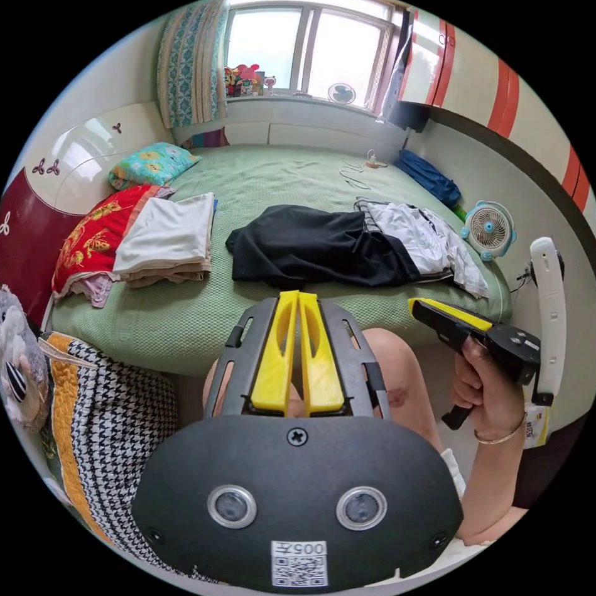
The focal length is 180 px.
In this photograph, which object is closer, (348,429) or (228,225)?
(348,429)

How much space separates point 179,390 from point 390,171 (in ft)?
7.54

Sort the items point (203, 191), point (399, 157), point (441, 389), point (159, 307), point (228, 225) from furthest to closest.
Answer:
point (399, 157), point (441, 389), point (203, 191), point (228, 225), point (159, 307)

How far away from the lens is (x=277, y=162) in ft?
3.25

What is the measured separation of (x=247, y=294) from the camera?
0.45m

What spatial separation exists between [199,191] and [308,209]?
1.954 ft

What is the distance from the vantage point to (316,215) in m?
0.58

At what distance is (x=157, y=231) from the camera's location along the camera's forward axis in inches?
16.38

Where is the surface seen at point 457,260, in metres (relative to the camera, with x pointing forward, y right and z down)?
(0.508, 0.619, -0.149)

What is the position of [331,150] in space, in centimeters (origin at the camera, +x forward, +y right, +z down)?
(138.7, 32.3, -147.5)

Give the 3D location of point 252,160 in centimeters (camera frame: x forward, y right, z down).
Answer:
(99.9, -32.0, -96.3)

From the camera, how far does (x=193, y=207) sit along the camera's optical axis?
0.52m

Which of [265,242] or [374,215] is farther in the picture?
[374,215]

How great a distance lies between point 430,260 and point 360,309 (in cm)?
32.5

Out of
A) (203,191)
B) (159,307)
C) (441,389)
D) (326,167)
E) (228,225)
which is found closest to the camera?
(159,307)

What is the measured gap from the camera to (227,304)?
426 millimetres

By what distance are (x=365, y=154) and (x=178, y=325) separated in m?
2.20

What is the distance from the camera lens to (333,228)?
0.56m

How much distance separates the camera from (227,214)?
0.60 m

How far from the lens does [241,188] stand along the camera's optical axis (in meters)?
0.72

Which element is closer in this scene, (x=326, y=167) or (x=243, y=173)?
(x=243, y=173)

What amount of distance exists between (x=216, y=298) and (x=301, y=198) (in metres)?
0.56

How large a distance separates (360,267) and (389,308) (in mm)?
146
